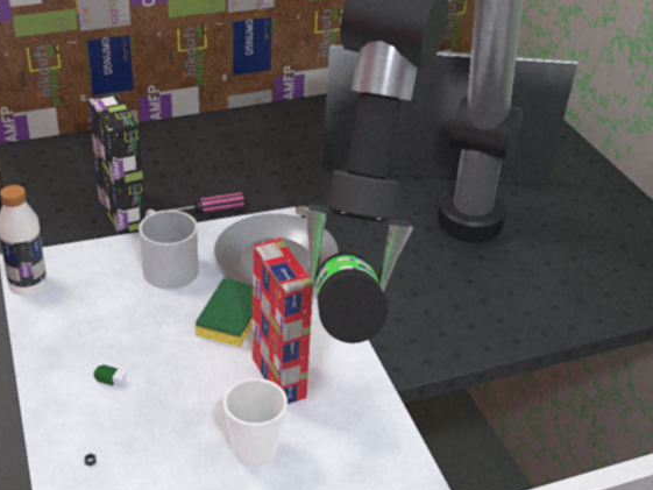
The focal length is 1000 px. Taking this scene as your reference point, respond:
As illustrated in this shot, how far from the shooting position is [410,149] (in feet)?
5.14

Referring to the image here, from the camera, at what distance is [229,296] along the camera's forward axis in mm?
1311

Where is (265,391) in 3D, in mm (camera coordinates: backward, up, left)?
(-1120, -164, 68)

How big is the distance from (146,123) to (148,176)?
16.0 centimetres

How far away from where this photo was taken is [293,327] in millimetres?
1123

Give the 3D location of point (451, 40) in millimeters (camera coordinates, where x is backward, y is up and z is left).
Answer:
(-1840, 374, -227)

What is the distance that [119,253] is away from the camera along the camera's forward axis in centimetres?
141.0

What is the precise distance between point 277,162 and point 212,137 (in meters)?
0.13

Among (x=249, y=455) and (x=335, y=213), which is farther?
(x=249, y=455)

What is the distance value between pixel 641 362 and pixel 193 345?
0.82 meters

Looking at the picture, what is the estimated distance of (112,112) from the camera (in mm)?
1377

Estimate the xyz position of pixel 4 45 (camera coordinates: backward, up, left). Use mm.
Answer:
(-1527, 306, 496)

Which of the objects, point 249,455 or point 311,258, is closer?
point 311,258

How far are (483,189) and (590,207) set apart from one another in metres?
0.22

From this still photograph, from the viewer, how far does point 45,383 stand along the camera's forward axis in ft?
3.94

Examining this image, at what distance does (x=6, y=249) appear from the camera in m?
1.28

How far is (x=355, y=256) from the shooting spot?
97.8cm

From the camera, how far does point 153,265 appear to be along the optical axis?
133.4 cm

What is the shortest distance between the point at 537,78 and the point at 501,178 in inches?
7.47

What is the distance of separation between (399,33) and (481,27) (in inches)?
14.57
